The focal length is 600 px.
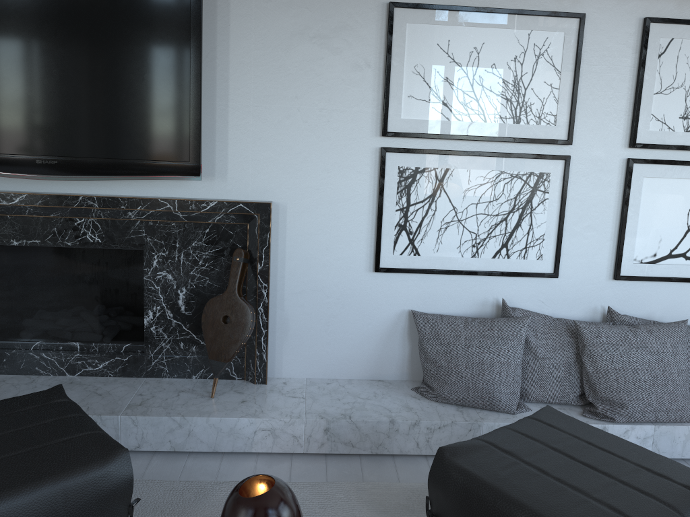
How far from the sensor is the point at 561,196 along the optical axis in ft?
8.22

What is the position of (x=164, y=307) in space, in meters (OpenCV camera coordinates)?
(-0.75, 0.30, 2.47)

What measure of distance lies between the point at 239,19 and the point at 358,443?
1694 mm

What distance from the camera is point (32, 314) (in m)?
2.49

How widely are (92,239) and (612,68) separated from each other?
223cm

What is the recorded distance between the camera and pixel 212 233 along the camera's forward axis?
243 cm

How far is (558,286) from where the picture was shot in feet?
8.48

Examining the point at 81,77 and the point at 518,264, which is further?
the point at 518,264

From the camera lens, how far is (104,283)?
249 centimetres

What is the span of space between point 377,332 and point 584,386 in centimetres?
86

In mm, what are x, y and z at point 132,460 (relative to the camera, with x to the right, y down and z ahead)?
(-769, 819, 2159)

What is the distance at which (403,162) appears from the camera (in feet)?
8.03

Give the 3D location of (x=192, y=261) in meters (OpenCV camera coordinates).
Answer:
(-0.63, 0.11, 2.45)

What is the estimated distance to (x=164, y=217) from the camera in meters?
2.40

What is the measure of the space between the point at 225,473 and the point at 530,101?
72.7 inches

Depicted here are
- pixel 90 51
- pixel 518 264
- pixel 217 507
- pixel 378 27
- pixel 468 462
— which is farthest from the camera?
pixel 518 264

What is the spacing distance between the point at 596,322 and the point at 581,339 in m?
0.17

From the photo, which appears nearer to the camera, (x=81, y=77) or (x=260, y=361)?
(x=81, y=77)

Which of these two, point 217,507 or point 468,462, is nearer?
point 468,462

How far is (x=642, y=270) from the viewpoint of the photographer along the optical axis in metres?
2.57

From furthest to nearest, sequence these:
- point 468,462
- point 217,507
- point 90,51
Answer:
point 90,51 → point 217,507 → point 468,462

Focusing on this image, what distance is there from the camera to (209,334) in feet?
7.81

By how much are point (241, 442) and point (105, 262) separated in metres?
0.93
